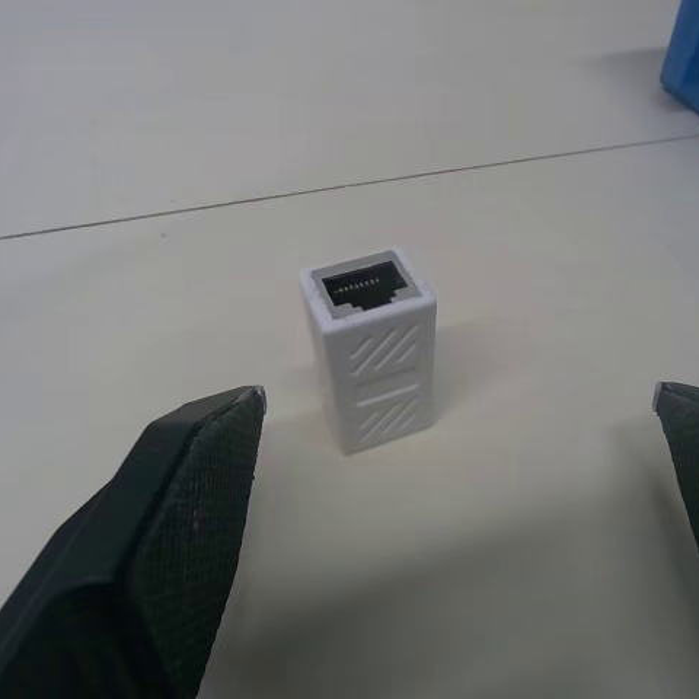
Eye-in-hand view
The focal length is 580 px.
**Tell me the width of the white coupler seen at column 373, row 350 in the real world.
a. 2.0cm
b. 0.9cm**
a.

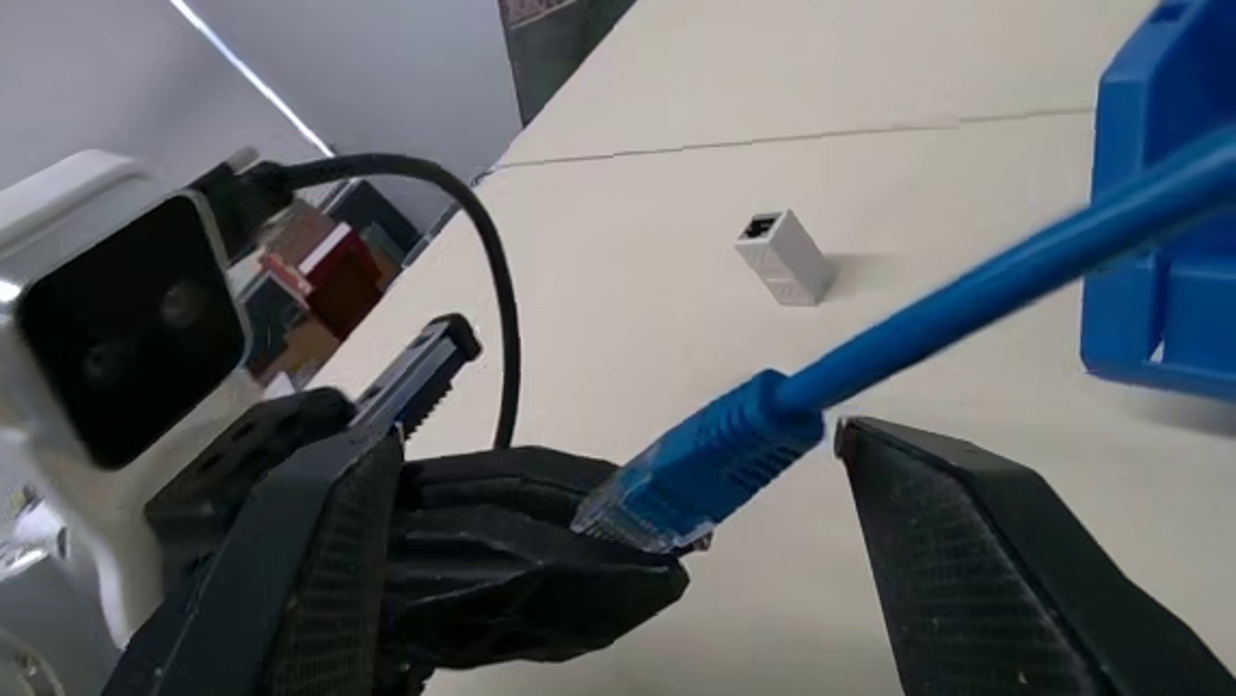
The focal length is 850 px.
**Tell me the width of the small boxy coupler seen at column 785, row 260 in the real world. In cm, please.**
2.3cm

